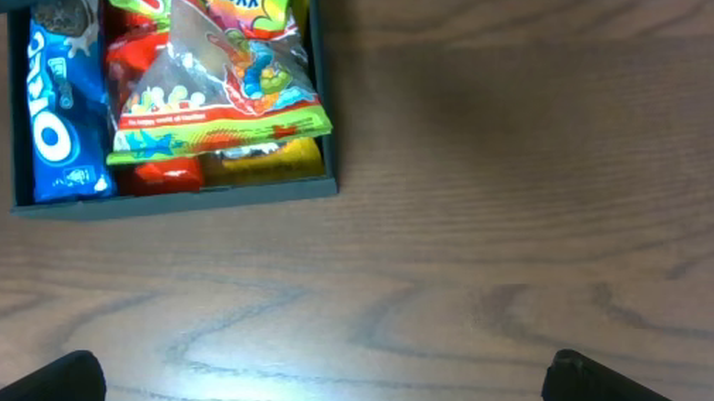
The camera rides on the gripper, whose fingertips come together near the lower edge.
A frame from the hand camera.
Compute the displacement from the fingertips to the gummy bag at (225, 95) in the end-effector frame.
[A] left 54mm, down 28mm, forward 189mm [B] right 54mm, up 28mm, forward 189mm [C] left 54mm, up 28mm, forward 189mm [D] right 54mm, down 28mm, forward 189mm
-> C
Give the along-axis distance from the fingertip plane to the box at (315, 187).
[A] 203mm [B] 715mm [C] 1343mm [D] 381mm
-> A
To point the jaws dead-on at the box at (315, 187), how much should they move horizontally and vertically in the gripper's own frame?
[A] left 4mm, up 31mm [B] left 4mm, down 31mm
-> B
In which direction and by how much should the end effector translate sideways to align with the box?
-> left 4mm
